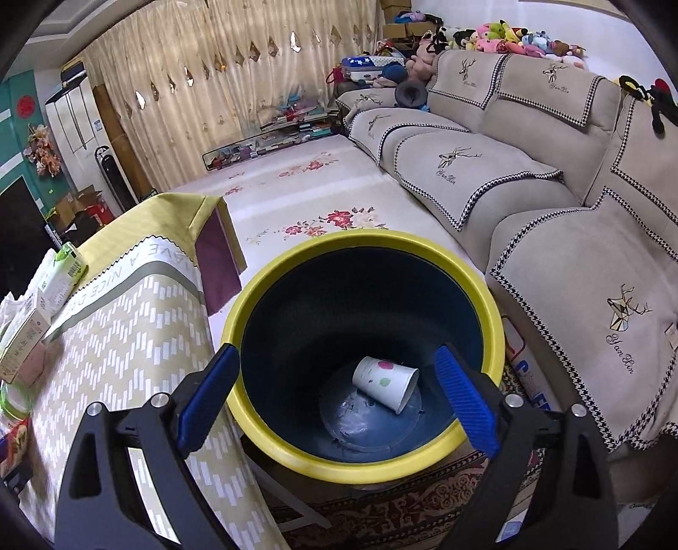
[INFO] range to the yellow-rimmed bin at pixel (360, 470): 5.0 inches.
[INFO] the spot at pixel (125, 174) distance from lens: 68.3 inches.
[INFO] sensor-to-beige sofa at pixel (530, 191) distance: 25.4 inches.
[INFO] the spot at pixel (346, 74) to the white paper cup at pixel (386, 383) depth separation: 53.1 inches.
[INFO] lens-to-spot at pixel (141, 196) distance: 78.2 inches.
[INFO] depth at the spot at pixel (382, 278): 11.4 inches.
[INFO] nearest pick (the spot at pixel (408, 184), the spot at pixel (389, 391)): The spot at pixel (389, 391).
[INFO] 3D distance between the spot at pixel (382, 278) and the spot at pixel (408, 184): 36.0 inches.
